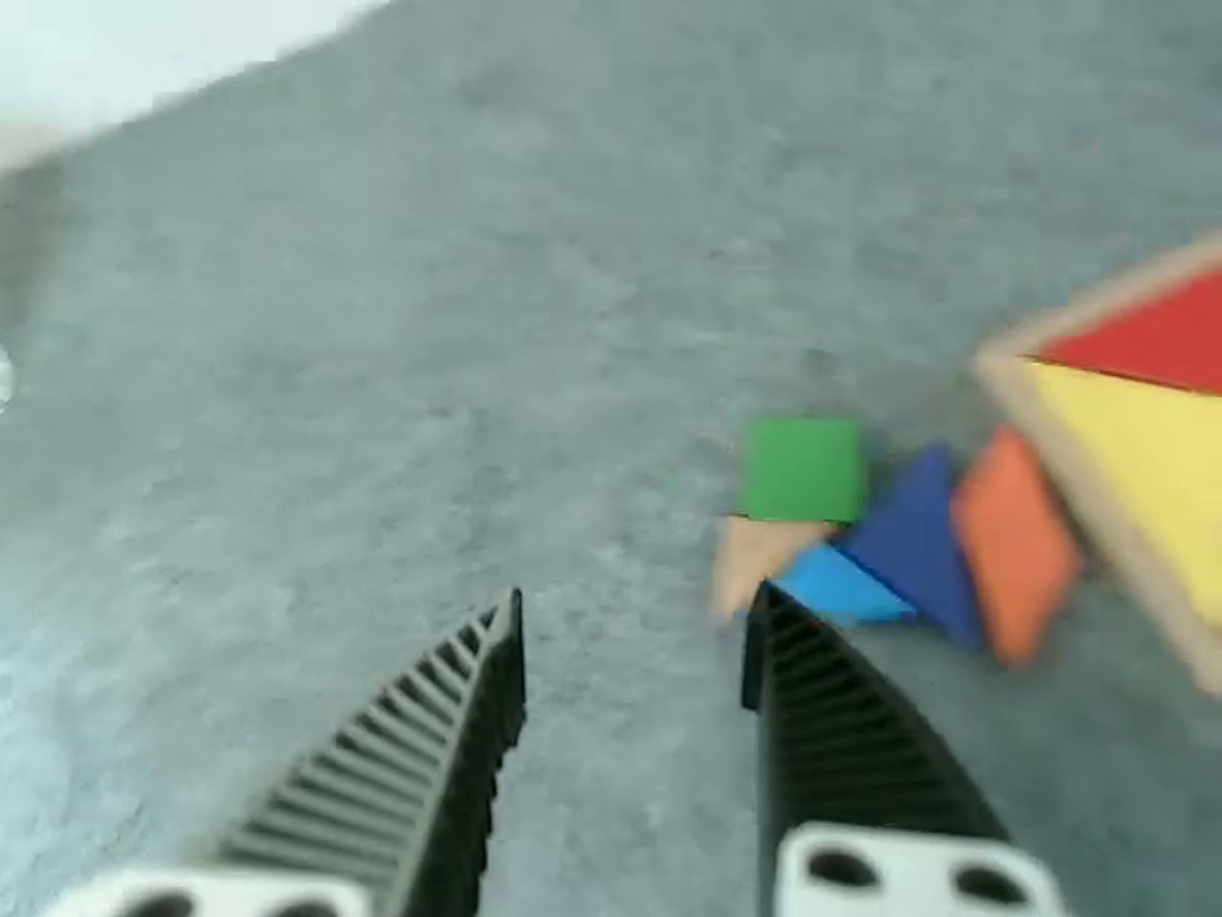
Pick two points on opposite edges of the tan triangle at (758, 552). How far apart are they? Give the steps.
True span ≈ 2.3 cm
Edges: (728, 516), (777, 574)
Apparent span = √((777 - 728)² + (574 - 516)²) = 76 px
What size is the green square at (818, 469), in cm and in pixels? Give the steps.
True span ≈ 3.4 cm
Edges: (746, 467), (863, 471)
Apparent span = √((863 - 746)² + (471 - 467)²) = 117 px
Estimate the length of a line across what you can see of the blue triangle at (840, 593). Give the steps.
True span ≈ 2.9 cm
Edges: (796, 559), (878, 622)
Apparent span = √((878 - 796)² + (622 - 559)²) = 103 px
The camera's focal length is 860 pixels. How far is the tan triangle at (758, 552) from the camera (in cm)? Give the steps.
Depth = focal length × true span / apparent span = 860 × 2.3 / 76 = 26.0 cm
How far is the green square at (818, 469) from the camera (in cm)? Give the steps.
Depth = focal length × true span / apparent span = 860 × 3.4 / 117 = 25.0 cm
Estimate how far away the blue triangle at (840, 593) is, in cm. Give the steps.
Depth = focal length × true span / apparent span = 860 × 2.9 / 103 = 24.2 cm
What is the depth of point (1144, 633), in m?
0.232
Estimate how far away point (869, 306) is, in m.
0.279
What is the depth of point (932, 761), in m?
0.088
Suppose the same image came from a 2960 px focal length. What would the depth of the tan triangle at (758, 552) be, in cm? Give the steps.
Depth = focal length × true span / apparent span = 2960 × 2.3 / 76 = 89.6 cm
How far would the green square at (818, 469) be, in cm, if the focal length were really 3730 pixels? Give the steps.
Depth = focal length × true span / apparent span = 3730 × 3.4 / 117 = 108.4 cm
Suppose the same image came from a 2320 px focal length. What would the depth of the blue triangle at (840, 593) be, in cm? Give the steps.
Depth = focal length × true span / apparent span = 2320 × 2.9 / 103 = 65.3 cm
